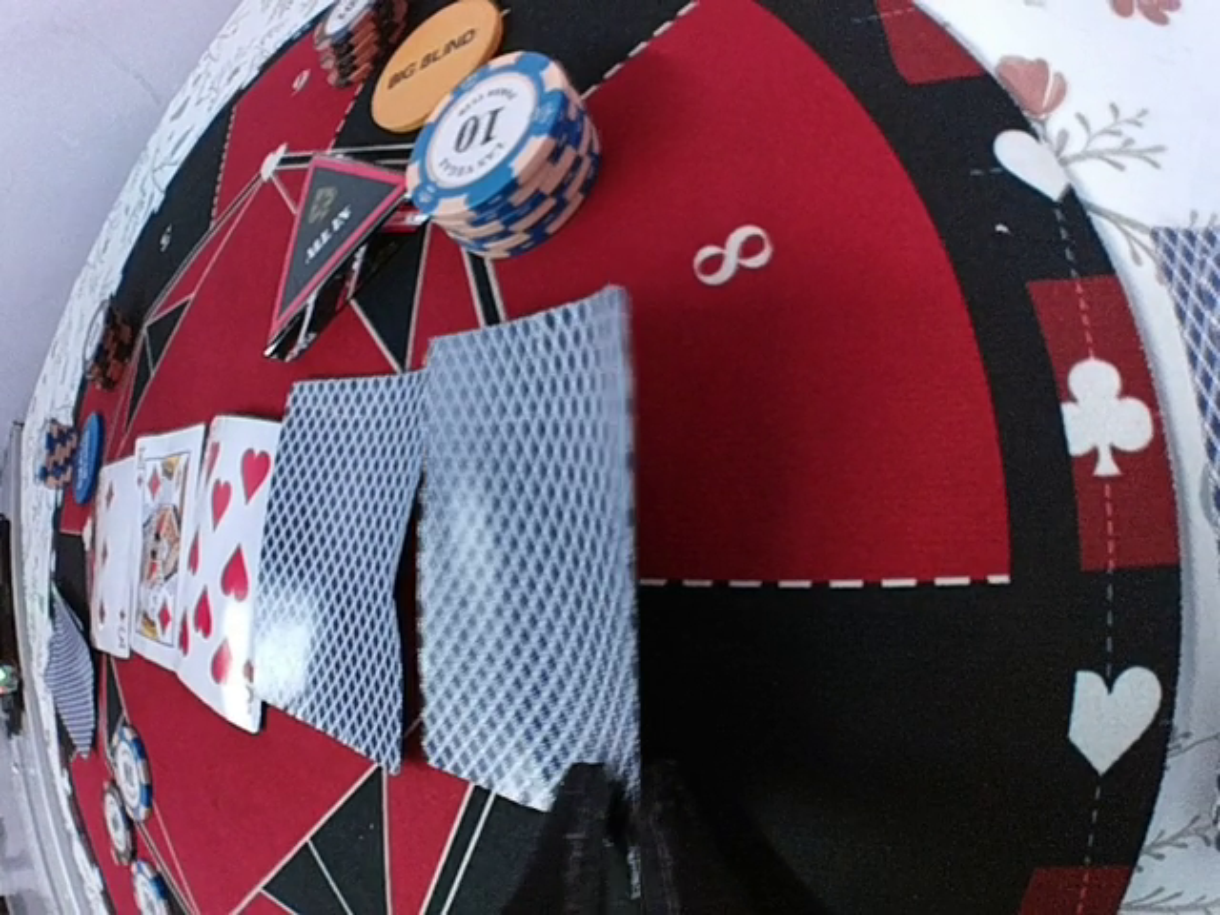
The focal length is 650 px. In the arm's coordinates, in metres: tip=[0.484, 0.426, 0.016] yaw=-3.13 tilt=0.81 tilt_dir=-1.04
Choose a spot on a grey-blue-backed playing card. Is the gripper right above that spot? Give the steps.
Grey-blue-backed playing card: pixel (345, 481)
Going straight down, the gripper lands at: (621, 786)
Error right in the image ≈ -0.072 m
Error up in the image ≈ 0.058 m
Image right, in the arm's axes = (cos(yaw), sin(yaw)) = (cos(-3.13), sin(-3.13)) = (-1.000, -0.012)
Image up, in the arm's axes = (-sin(yaw), cos(yaw)) = (0.012, -1.000)
Move = error right × image right + error up × image up = -0.072 × (-1.000, -0.012) + 0.058 × (0.012, -1.000) = (0.073, -0.057) m
Target = tip + move = (0.484, 0.426) + (0.073, -0.057) = (0.557, 0.369) m
Distance to move = √(0.073² + (-0.057)²) = 0.093 m
Lined up (within 0.02 m)? 0.093 ≥ 0.02, so no
